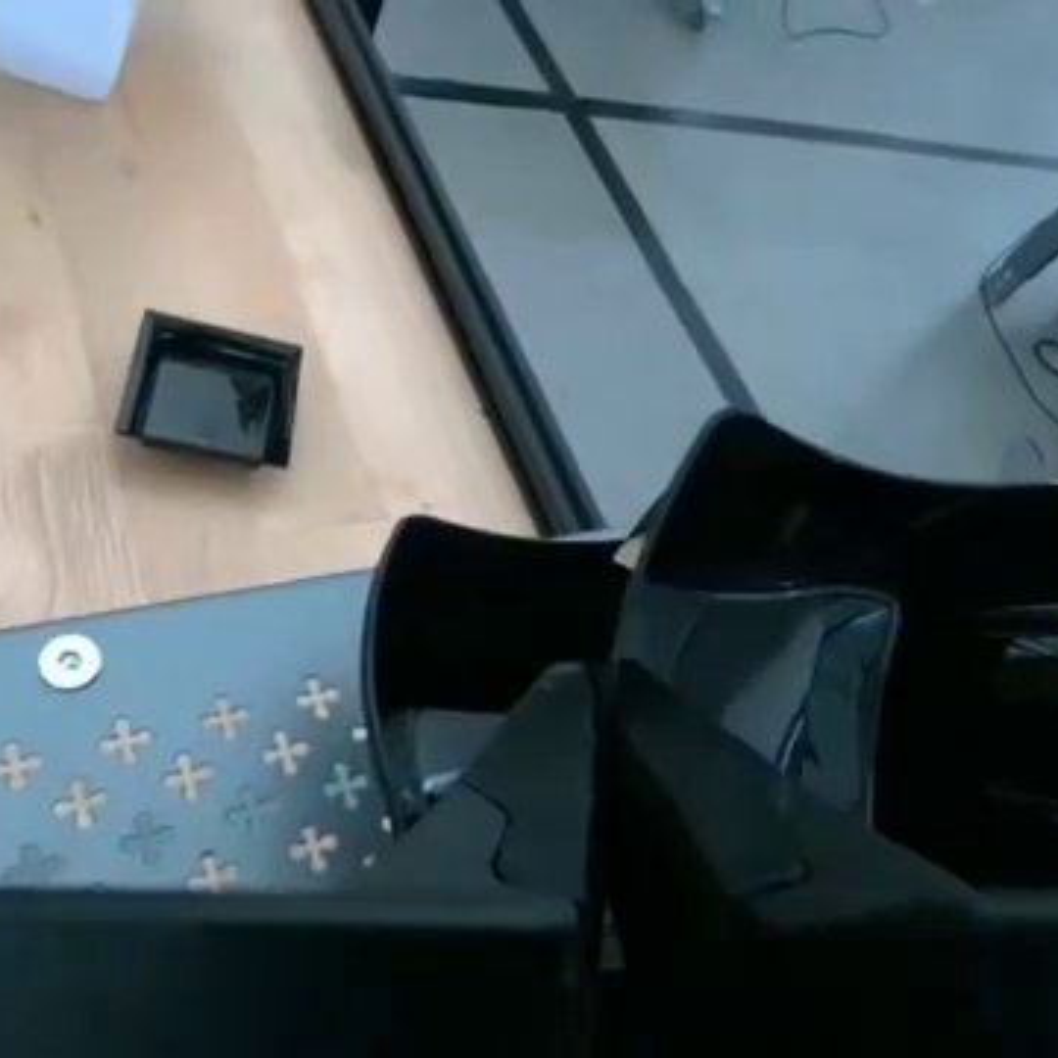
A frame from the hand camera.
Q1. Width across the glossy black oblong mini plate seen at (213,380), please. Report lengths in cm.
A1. Around 6.1 cm, I'd say.

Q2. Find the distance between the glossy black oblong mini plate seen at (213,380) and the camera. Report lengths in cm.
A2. Close to 37.4 cm.

